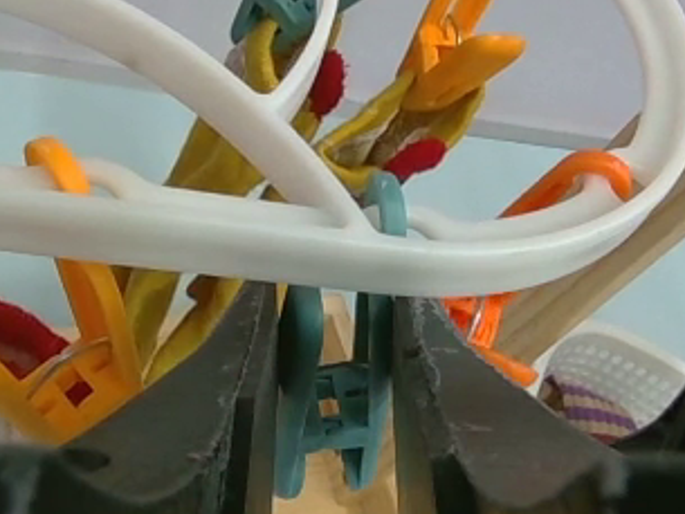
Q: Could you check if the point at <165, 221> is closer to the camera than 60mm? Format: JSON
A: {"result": false}
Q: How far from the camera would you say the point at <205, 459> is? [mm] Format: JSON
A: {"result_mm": 80}
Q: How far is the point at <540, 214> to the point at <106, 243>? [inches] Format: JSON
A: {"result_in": 2.5}
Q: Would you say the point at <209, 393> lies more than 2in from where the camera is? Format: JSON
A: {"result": true}
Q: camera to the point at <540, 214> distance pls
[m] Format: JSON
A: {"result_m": 0.134}
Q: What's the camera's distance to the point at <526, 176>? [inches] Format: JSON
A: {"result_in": 33.8}
